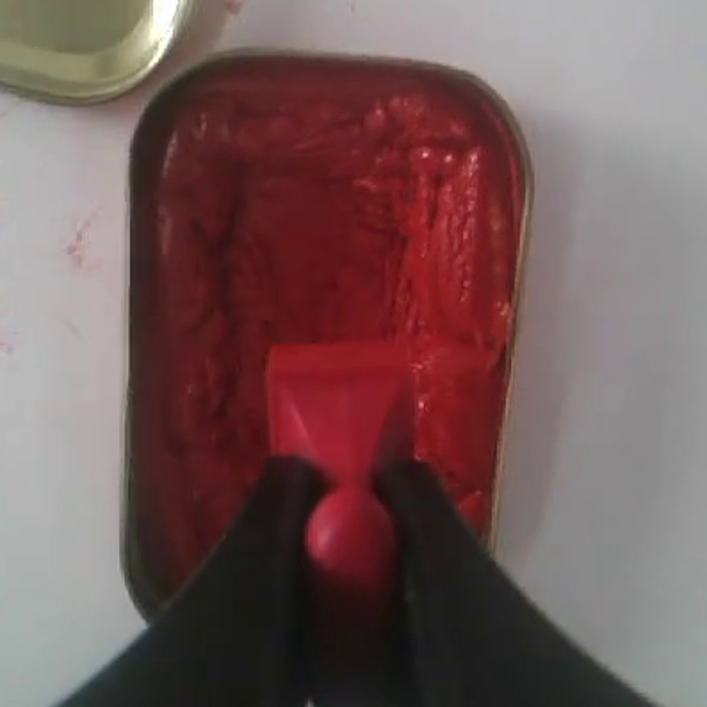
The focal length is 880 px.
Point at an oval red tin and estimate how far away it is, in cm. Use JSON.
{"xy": [314, 72], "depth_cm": 18.7}
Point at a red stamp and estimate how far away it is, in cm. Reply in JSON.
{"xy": [335, 421], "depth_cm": 11.1}
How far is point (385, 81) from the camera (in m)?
0.19
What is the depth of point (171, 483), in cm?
20.4
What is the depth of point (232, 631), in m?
0.08
